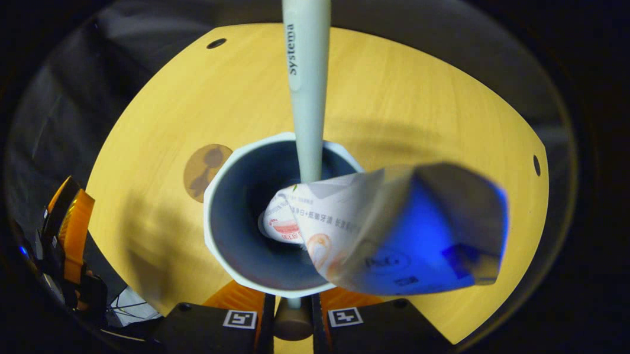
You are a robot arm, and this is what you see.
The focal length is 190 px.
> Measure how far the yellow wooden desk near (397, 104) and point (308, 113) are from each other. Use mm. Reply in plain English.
Taking depth into account, the yellow wooden desk near (397, 104) and point (308, 113) are 232 mm apart.
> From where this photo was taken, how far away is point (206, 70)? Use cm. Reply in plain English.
Looking through the camera, point (206, 70) is about 28 cm away.
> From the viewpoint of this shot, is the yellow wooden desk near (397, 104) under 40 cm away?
yes
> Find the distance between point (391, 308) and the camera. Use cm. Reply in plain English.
From the lens, point (391, 308) is about 6 cm away.
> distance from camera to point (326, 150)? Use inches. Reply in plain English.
The distance between the lens and point (326, 150) is 4 in.
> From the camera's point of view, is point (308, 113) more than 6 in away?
no
